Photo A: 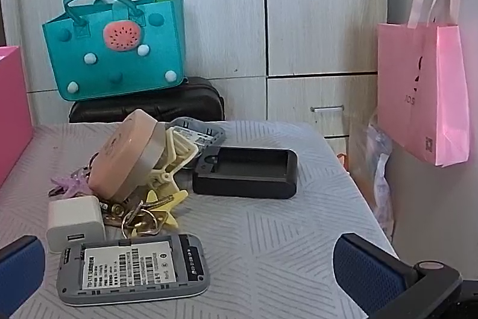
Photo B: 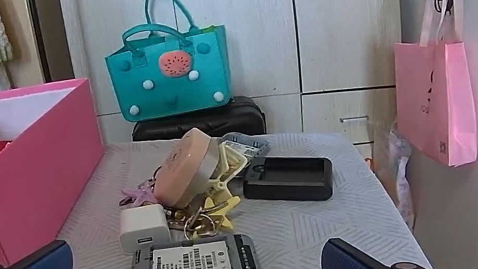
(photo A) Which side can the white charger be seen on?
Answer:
left
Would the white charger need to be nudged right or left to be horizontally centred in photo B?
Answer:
right
